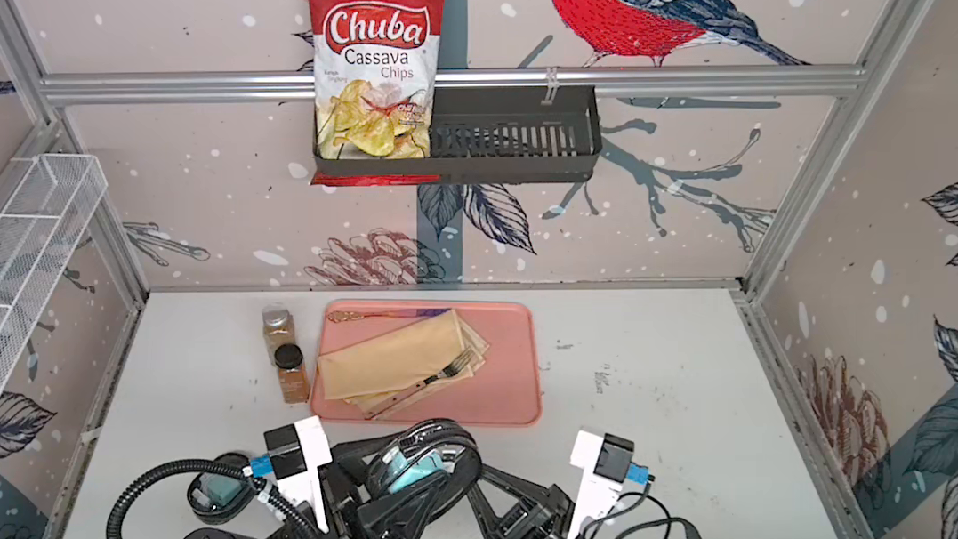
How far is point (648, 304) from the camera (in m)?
1.21
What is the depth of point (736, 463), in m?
0.99
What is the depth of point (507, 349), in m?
1.12
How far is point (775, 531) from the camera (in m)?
0.91
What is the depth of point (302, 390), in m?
1.04
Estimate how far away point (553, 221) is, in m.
1.17
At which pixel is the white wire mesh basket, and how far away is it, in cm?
(4, 281), 81.4 cm
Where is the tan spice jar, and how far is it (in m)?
(279, 329), 1.056 m
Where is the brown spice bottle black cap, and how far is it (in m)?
(293, 374), 1.010 m
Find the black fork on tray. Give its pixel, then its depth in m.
(457, 364), 1.096 m
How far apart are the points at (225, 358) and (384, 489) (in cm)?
69.8
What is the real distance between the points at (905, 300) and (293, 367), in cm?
87.1
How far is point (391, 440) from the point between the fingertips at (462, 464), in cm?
6.7
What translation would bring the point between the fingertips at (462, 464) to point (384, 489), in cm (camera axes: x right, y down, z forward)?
-6.8, 1.2, -4.3
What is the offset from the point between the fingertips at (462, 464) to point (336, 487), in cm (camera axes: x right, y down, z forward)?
-10.9, 1.6, -2.2
